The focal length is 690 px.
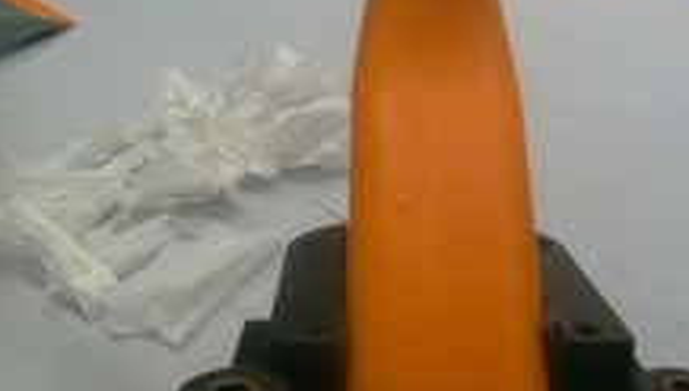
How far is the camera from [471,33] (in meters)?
0.093

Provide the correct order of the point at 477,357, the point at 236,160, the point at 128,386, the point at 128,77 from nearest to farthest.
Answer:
the point at 477,357 → the point at 128,386 → the point at 236,160 → the point at 128,77

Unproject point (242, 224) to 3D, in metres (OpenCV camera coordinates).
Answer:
(-0.038, 0.011, 0.262)

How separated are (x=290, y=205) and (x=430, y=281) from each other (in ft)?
0.634

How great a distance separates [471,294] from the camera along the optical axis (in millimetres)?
78

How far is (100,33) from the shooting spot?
40.6 centimetres

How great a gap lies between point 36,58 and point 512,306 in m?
0.375

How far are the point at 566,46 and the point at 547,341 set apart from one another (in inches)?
11.49

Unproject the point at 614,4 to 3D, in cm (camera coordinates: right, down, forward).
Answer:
(14.4, -10.1, 37.1)

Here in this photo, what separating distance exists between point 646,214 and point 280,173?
0.140 meters

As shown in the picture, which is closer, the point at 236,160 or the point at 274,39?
the point at 236,160

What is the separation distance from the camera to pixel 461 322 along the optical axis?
77mm

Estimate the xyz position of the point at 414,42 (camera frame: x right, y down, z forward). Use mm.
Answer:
(9, -20, 93)

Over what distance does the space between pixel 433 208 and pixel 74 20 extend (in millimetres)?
389

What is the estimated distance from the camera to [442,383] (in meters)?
0.074

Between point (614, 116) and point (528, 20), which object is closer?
point (614, 116)

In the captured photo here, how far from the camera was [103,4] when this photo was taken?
0.436 metres

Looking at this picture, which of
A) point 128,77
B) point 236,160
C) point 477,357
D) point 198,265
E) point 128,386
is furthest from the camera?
point 128,77

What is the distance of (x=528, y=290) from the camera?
80 millimetres

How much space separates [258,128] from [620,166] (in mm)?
143

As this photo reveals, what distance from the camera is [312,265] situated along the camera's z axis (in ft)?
0.313

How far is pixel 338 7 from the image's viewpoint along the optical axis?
0.402 metres
